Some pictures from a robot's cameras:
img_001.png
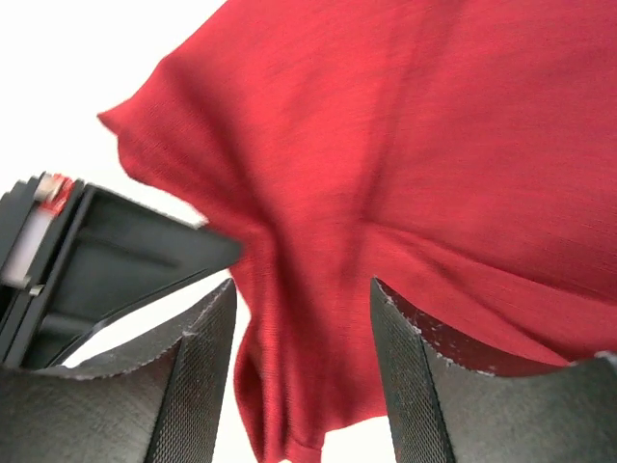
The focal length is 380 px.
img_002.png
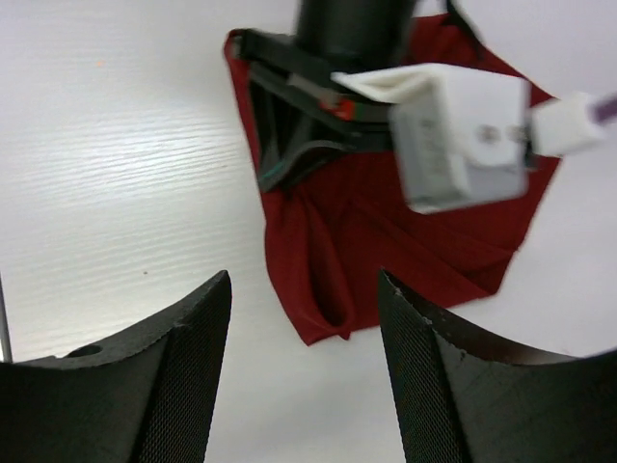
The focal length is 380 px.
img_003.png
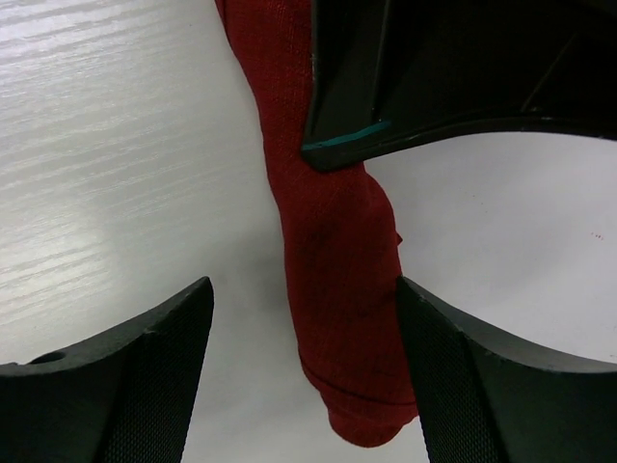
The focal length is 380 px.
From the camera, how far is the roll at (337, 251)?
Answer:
Approximately 15 centimeters.
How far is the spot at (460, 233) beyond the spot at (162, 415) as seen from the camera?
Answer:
Approximately 12 centimeters.
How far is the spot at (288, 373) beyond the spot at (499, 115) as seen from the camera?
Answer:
Approximately 11 centimeters.
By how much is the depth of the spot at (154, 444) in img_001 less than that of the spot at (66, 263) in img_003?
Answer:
8 centimeters.
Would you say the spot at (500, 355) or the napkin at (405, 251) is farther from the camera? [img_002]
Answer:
The napkin at (405, 251).
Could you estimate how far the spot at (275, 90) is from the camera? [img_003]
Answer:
Approximately 14 centimeters.
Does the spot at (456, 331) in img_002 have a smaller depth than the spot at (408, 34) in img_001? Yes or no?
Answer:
Yes.
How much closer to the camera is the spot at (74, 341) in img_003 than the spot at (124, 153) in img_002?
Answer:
12 centimeters.
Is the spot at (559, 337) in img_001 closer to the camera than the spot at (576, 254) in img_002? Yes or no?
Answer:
Yes.
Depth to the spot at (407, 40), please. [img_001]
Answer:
Approximately 17 centimeters.
